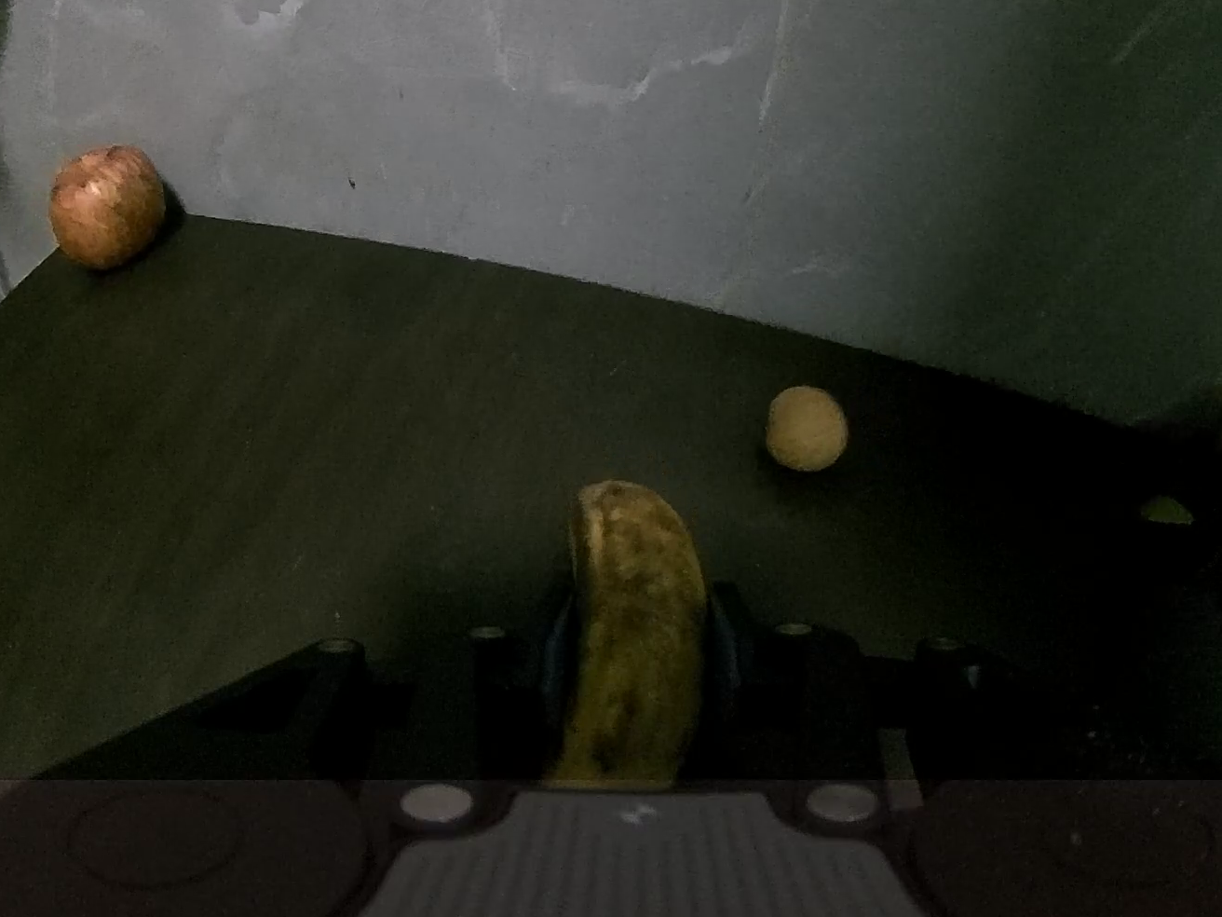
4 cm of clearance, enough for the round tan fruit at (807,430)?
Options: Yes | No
Yes
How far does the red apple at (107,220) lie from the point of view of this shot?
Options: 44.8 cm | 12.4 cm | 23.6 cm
23.6 cm
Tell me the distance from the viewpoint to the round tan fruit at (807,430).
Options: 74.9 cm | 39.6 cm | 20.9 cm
20.9 cm
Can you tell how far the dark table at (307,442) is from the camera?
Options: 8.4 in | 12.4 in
8.4 in
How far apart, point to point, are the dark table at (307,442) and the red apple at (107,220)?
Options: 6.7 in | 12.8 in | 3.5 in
6.7 in
